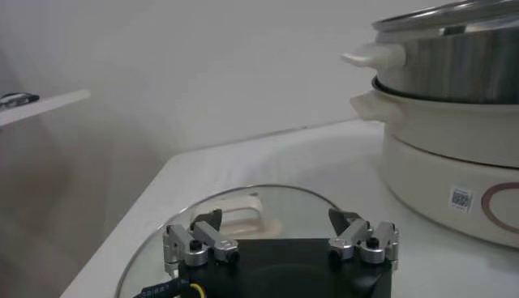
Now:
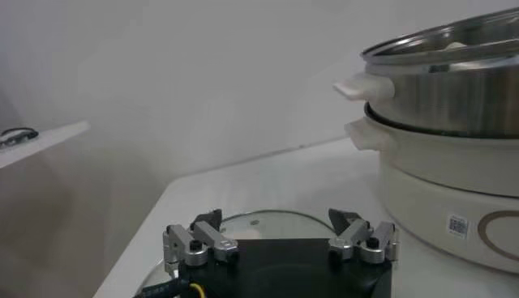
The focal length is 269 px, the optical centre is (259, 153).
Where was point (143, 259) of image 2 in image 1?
[140, 227]
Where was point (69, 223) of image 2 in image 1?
[68, 195]
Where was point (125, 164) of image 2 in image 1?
[126, 137]
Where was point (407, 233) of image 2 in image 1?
[407, 209]
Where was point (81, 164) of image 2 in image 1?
[82, 135]
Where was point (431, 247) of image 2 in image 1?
[431, 223]
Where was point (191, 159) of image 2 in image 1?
[193, 135]
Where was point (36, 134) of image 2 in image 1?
[36, 98]
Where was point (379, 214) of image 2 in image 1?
[380, 192]
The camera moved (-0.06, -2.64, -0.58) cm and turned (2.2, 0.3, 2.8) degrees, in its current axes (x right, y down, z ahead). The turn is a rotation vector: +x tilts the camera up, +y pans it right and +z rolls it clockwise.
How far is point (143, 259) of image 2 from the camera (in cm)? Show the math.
Match in image 1: (140, 227)
Lens distortion: small
With the camera's turn undone = (140, 227) rotated by (-2.2, -0.3, -2.8) degrees = (141, 244)
Disparity in y = 244 - 259 = -15 px
Pixels from centre = 244 - 153 = 91 px
Depth = (focal length * move down - pixels from centre * move ahead) / disparity = (269 * (-2.64) - 91 * (-0.58)) / (-15) = (-710.16 - (-52.78)) / (-15) = -657.38 / (-15) = 43.8 cm
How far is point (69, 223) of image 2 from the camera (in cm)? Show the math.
Match in image 1: (68, 195)
Lens distortion: small
With the camera's turn undone = (68, 195) rotated by (-2.2, -0.3, -2.8) degrees = (67, 215)
Disparity in y = 215 - 223 = -8 px, too small to triangulate
Depth: about 78.3 cm
